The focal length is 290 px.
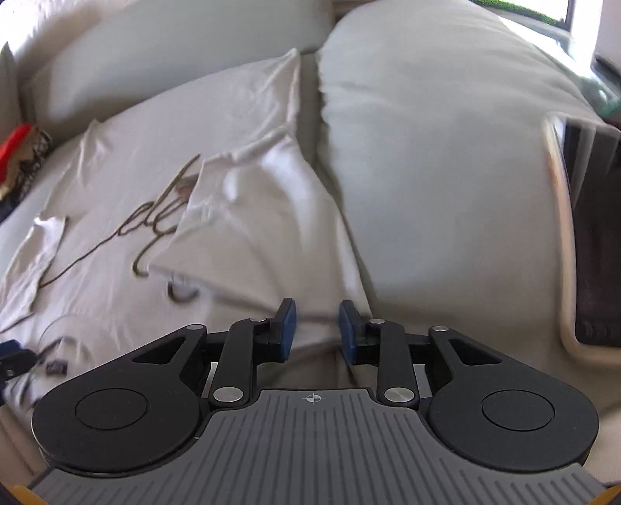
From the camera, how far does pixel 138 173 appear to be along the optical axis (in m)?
0.293

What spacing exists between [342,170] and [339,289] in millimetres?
105

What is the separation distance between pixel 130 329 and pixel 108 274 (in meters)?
0.072

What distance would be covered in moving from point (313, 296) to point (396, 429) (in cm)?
11.1

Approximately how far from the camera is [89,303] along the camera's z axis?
0.173 m

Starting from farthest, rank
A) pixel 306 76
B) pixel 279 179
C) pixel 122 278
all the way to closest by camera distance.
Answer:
pixel 306 76 → pixel 279 179 → pixel 122 278

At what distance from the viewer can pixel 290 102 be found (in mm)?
322

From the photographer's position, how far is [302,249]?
18.0cm

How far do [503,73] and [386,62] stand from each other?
125mm

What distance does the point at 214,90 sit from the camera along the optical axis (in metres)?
0.393

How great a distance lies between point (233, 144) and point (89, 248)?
18.6 cm

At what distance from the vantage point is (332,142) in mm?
247

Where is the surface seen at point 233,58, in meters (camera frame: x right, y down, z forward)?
(-0.155, -0.362, 0.450)

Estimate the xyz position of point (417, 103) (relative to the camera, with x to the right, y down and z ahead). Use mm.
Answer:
(82, -116, 201)

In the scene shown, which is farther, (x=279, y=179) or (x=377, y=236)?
(x=279, y=179)

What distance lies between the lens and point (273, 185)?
0.228 m

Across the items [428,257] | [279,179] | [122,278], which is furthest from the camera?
[279,179]

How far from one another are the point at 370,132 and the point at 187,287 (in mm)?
177

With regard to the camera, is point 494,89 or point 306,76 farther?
point 306,76

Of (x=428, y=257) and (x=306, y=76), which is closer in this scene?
(x=428, y=257)

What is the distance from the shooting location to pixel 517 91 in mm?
168

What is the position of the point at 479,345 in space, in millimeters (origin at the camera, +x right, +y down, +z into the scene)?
(52, 30, 77)

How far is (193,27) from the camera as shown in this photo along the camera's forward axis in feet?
1.330
